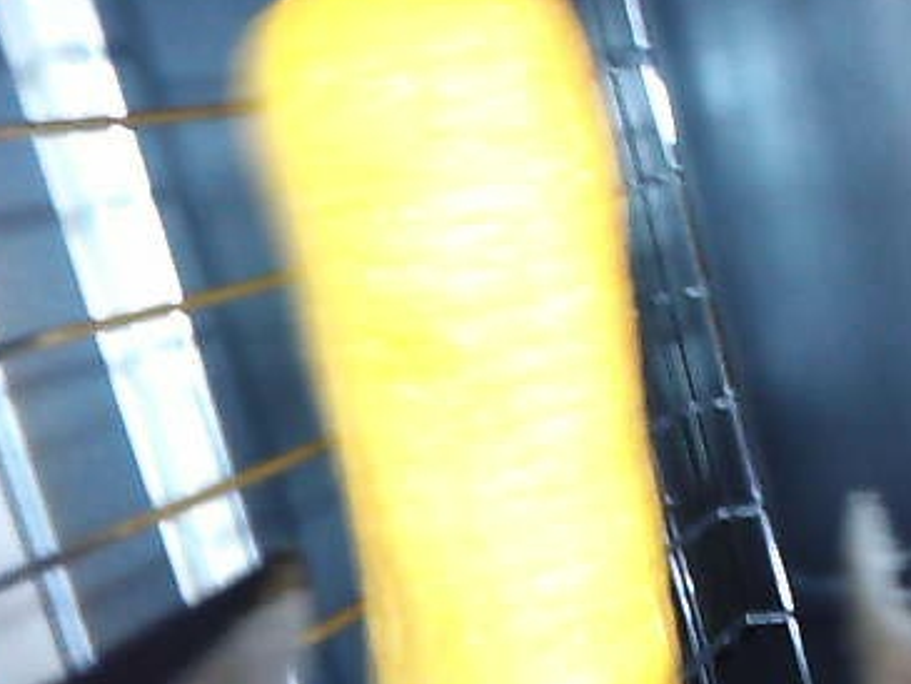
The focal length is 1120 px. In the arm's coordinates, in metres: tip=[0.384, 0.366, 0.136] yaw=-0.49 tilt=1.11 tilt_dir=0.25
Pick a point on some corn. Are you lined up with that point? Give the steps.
Corn: at (435, 133)
Where the gripper would land if lowered vertically: (585, 577)
Offset right in the picture ≈ -0.030 m
Offset up in the picture ≈ 0.045 m
Picture right, in the arm's axes = (cos(yaw), sin(yaw)) = (cos(-0.49), sin(-0.49)) = (0.882, -0.471)
Picture up, in the arm's axes = (-sin(yaw), cos(yaw)) = (0.471, 0.882)
Move = offset right × picture right + offset up × picture up = -0.030 × (0.882, -0.471) + 0.045 × (0.471, 0.882) = (-0.005, 0.054) m
Target = tip + move = (0.384, 0.366) + (-0.005, 0.054) = (0.379, 0.420) m
Length of the move = √((-0.005)² + 0.054²) = 0.054 m
Lined up (within 0.02 m)? 0.054 ≥ 0.02, so no
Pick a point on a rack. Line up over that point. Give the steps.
Rack: at (720, 525)
Where the gripper would land if lowered vertically: (585, 577)
Offset right in the picture ≈ 0.150 m
Offset up in the picture ≈ 0.028 m
Picture right, in the arm's axes = (cos(yaw), sin(yaw)) = (cos(-0.49), sin(-0.49)) = (0.882, -0.471)
Picture up, in the arm's axes = (-sin(yaw), cos(yaw)) = (0.471, 0.882)
Move = offset right × picture right + offset up × picture up = 0.150 × (0.882, -0.471) + 0.028 × (0.471, 0.882) = (0.145, -0.046) m
Target = tip + move = (0.384, 0.366) + (0.145, -0.046) = (0.529, 0.320) m
Length of the move = √(0.145² + (-0.046)²) = 0.152 m
Lined up before moving (within 0.02 m)? 0.152 ≥ 0.02, so no
